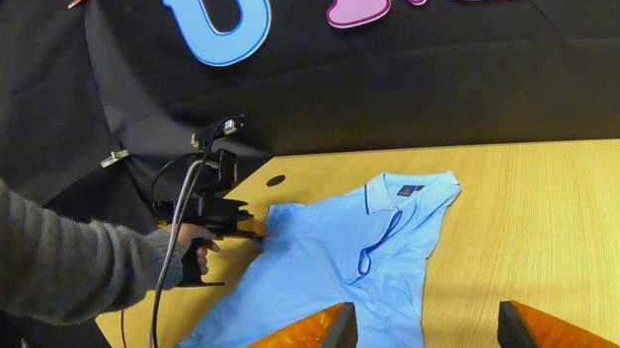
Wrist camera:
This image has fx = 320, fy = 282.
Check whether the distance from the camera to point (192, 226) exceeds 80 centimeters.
No.
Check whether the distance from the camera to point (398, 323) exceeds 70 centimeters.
No.
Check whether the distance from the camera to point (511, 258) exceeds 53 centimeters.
No.
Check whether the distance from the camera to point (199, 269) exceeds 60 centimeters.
No.
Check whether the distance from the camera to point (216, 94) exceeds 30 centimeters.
Yes.
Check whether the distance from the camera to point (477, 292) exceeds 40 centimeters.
No.
